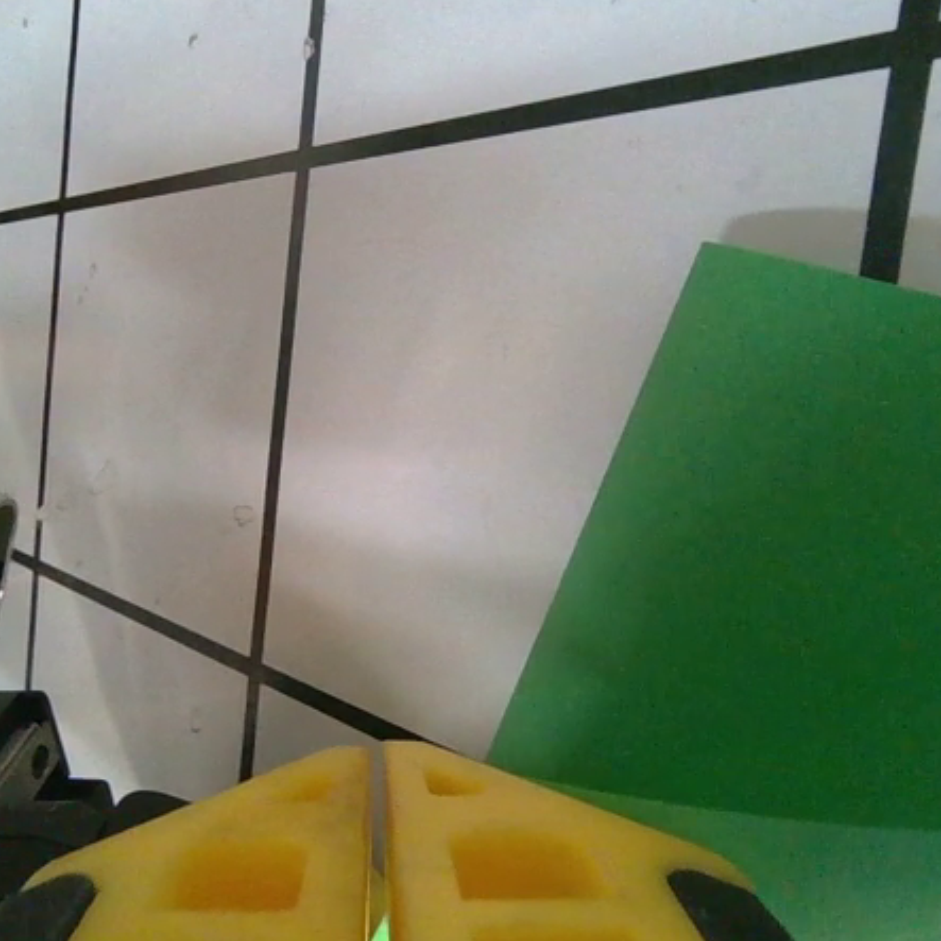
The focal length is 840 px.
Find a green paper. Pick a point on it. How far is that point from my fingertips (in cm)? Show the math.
Where the fingertips would meet: pixel (374, 788), depth ≈ 9.3 cm
Green paper: pixel (789, 629), depth ≈ 9.7 cm
Ahead = object depth − fingertip depth = 9.7 − 9.3 = 0.4 cm
Right of the fingertips ≈ 4.8 cm
Down from the fingertips ≈ -1.7 cm
Total distance = √(ahead² + right² + down²) = √(0.4² + 4.8² + (-1.7)²) = 5.1 cm
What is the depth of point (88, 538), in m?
0.217
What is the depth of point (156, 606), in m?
0.194
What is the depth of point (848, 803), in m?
0.093
